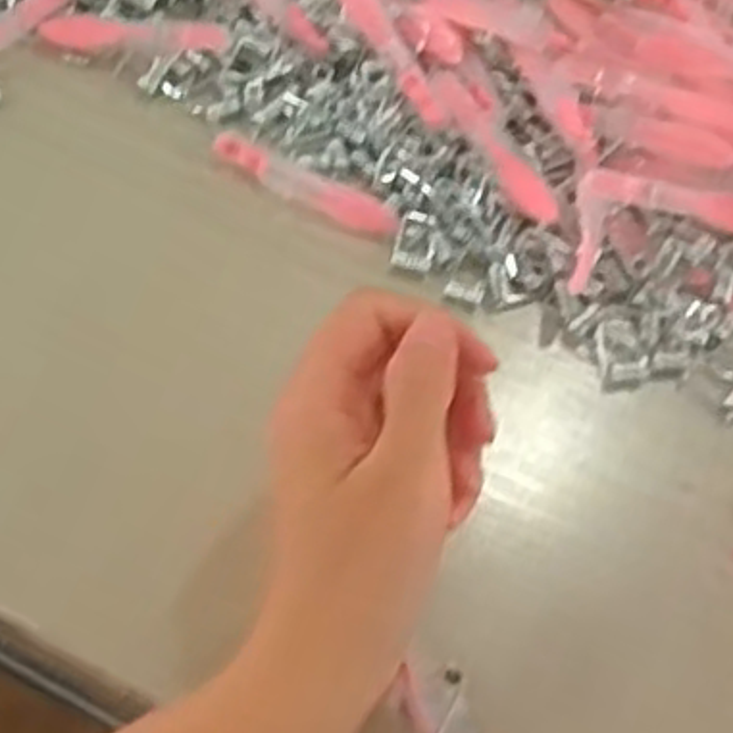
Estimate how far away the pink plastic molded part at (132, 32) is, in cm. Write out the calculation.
Endpoints: (37, 34), (227, 34)
Actual size ≈ 7.8 cm
Apparent size = 227 − 37 = 190 px
Focal length ≈ 1140 px
Depth = focal length × actual size / apparent size = 1140 × 7.8 / 190 = 46.8 cm
